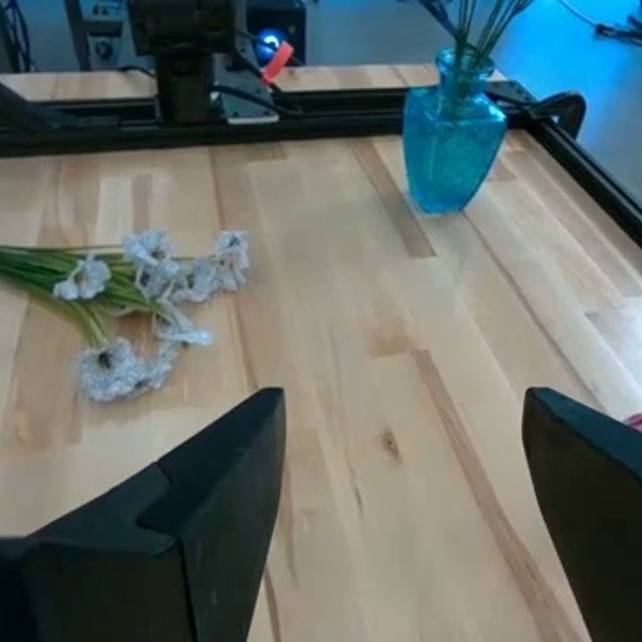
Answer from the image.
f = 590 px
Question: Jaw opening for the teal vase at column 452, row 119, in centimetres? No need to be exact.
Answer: 8 cm.

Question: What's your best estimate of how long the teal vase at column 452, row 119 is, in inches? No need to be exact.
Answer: 5 in.

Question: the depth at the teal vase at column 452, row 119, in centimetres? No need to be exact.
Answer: 46 cm.

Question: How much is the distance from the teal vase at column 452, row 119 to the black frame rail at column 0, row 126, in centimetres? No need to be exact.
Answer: 41 cm.

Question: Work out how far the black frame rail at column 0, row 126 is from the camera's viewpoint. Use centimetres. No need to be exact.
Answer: 53 cm.

